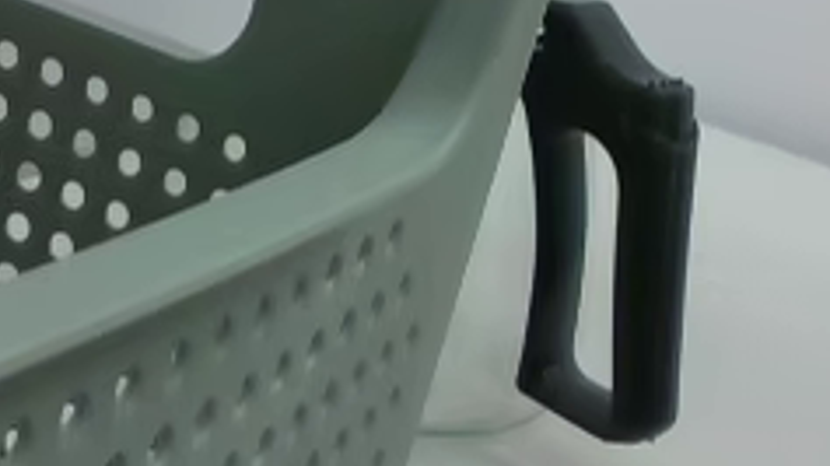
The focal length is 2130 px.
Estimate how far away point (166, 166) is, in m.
0.378
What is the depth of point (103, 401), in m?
0.209
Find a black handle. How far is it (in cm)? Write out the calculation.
Position in the image: (593, 85)
Edges: (605, 436), (610, 8)
Apparent span = √((610 − 605)² + (436 − 8)²) = 428 px
Physical span ≈ 10.5 cm
Depth = focal length × physical span ÷ apparent span = 2130 × 10.5 ÷ 428 = 52.3 cm
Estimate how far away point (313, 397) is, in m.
0.269
